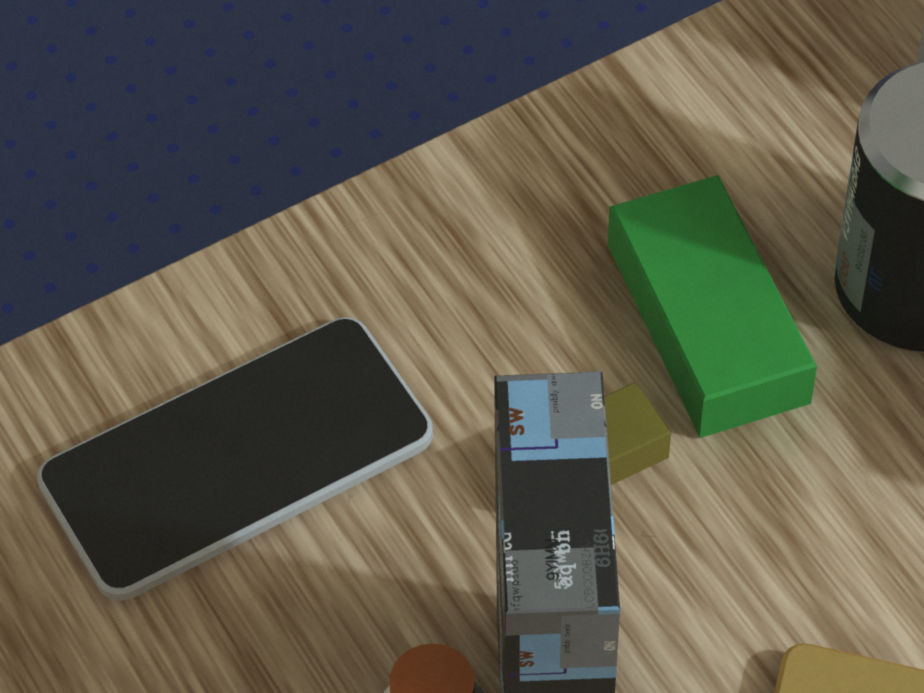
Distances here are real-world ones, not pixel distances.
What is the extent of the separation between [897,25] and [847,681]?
1.135 feet

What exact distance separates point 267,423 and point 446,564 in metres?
0.097

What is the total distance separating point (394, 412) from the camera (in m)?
1.163

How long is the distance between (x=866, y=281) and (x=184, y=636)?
313 millimetres

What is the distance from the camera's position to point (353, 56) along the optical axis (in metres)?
2.074

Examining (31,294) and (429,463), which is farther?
(31,294)

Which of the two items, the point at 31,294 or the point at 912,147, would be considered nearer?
the point at 912,147

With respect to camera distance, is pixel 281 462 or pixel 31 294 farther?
pixel 31 294

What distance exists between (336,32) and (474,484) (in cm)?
98.4

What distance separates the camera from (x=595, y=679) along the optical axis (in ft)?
3.157

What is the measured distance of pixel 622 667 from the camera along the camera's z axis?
1103mm

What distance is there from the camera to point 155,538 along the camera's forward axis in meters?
1.130

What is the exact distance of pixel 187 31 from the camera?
2090mm

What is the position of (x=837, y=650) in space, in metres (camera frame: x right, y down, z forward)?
(0.145, 0.118, 1.094)

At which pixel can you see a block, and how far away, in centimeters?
(711, 306), 116.4 centimeters

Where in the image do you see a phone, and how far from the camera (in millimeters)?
(233, 457), 1151 millimeters

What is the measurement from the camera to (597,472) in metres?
0.952

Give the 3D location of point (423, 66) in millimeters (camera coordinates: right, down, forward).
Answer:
(-28, -205, 2068)

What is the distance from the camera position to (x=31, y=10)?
2104mm
